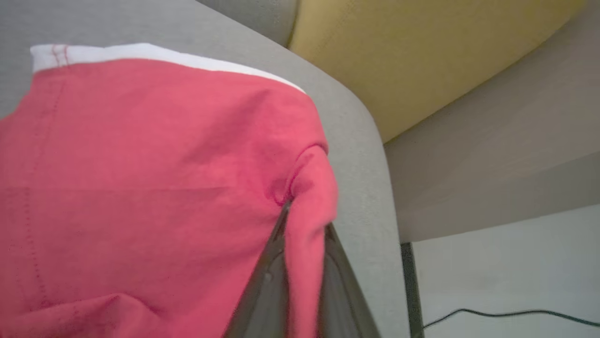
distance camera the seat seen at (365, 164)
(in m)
0.299
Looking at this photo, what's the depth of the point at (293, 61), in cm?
30.2
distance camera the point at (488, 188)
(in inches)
14.9
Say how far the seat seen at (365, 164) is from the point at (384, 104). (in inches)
8.2
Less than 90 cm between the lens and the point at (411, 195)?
Yes
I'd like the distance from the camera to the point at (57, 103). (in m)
0.130
